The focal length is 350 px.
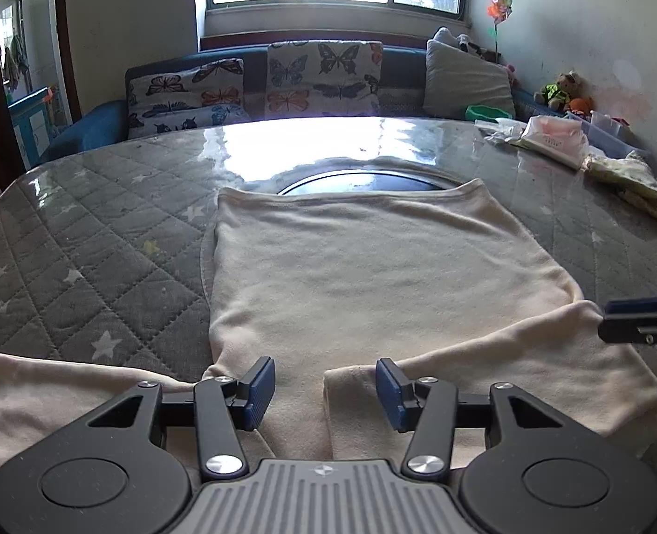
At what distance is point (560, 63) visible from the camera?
1512 millimetres

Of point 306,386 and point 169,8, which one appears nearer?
point 306,386

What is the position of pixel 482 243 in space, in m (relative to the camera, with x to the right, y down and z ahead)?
(0.140, -0.022, 0.293)

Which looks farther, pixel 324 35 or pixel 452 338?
pixel 324 35

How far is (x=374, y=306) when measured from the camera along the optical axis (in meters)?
0.231

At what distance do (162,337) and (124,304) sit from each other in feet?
0.166

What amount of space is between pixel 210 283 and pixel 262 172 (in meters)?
0.191

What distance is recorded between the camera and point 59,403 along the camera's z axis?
15.0 centimetres

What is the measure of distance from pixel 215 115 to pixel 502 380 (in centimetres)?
166.8

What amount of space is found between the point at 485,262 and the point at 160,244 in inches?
11.04

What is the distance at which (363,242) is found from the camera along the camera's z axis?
28.6 cm

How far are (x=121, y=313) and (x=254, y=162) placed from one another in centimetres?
26.2

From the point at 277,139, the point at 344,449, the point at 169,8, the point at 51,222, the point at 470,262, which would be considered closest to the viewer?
the point at 344,449

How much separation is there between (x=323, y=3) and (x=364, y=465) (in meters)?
2.791

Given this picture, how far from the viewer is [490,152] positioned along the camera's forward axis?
48.9cm

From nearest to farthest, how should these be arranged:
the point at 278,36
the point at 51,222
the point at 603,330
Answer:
the point at 603,330 → the point at 51,222 → the point at 278,36

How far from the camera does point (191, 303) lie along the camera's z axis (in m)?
0.228

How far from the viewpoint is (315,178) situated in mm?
380

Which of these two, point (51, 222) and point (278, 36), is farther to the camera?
point (278, 36)

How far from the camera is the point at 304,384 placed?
177 millimetres

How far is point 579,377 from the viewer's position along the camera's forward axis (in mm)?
173

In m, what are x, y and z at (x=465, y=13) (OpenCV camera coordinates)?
(1.174, -2.195, 2.219)

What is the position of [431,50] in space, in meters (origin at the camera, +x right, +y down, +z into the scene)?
(0.605, -1.279, 1.685)
